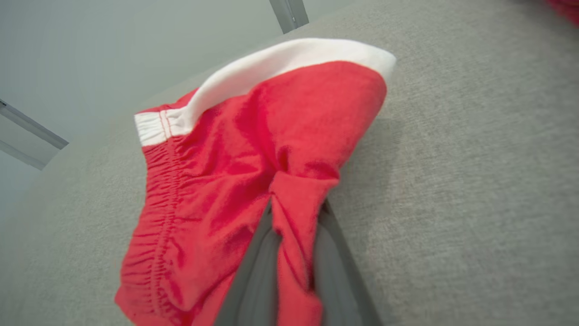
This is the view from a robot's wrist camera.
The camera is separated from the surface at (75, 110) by 76 cm.
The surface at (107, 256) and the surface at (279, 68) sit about 20 cm from each other.
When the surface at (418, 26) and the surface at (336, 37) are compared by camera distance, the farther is the surface at (336, 37).
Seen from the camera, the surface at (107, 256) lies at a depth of 18 cm.
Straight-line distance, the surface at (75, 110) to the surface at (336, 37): 95 cm.
